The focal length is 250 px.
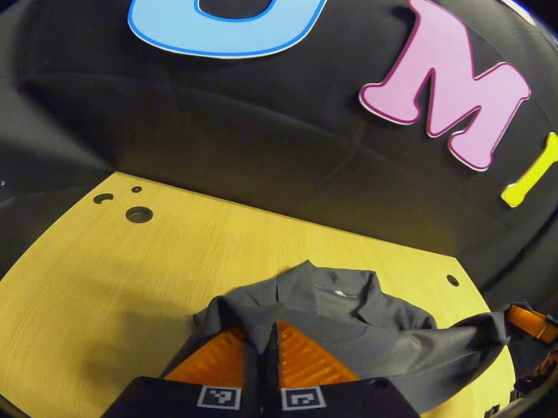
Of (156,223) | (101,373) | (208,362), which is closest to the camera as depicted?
(208,362)

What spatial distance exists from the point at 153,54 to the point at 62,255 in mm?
391

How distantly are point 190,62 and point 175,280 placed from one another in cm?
37.9

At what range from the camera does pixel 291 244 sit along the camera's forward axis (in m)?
0.491

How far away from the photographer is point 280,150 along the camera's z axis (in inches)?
16.73

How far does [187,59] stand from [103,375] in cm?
49.7

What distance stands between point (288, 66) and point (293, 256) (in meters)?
0.378

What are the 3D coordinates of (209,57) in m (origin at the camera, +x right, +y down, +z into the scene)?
(-0.099, -0.259, 0.290)

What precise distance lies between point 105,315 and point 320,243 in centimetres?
43.6

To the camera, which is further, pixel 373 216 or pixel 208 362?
pixel 373 216

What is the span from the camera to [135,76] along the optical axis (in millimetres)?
301

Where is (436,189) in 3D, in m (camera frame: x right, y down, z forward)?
(0.344, -0.050, 0.454)

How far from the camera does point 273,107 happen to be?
14.24 inches

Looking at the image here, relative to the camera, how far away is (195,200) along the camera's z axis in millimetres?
510

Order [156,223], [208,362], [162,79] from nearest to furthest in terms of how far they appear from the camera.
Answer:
[208,362], [162,79], [156,223]

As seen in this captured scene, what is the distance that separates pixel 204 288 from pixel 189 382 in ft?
0.918

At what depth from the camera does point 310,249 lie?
0.499 meters

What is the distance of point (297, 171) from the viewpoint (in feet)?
1.507

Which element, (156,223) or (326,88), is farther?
(156,223)

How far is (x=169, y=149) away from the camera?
1.426ft

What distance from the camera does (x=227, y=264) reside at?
0.390 m

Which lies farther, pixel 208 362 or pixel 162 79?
pixel 162 79

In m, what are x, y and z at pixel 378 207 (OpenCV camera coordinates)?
(0.224, -0.004, 0.520)
